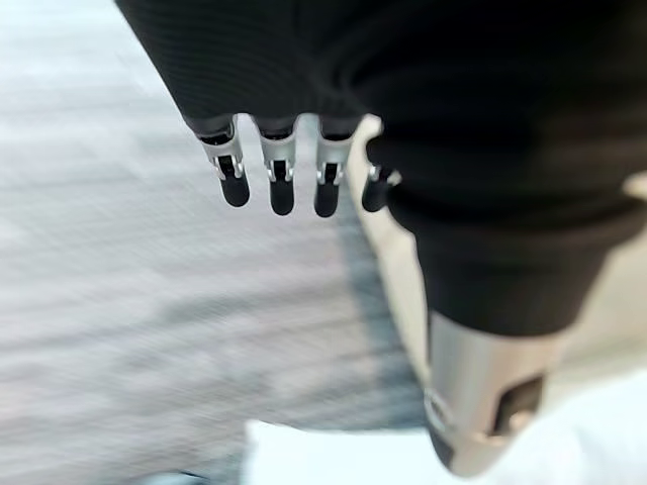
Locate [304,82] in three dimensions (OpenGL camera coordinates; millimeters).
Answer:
(-6, 43, -76)

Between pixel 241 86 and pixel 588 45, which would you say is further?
pixel 241 86

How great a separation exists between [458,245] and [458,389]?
38 mm

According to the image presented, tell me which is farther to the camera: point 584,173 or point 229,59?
point 229,59

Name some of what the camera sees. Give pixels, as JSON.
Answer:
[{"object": "white cushion", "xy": [334, 456]}]

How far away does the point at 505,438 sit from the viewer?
3.10 inches

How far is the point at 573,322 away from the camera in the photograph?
0.208ft

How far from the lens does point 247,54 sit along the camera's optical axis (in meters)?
0.069

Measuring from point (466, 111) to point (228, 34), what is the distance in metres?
0.049

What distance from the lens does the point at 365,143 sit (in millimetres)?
71

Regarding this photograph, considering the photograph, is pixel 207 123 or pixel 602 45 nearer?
pixel 602 45

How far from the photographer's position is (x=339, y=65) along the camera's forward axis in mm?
61

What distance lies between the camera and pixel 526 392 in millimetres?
70

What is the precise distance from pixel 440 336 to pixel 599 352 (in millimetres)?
197

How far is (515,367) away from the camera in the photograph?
66mm

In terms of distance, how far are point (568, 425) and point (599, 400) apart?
0.017 metres

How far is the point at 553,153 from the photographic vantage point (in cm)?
4.7

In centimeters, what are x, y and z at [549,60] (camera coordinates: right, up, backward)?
(3.0, 2.8, -4.3)
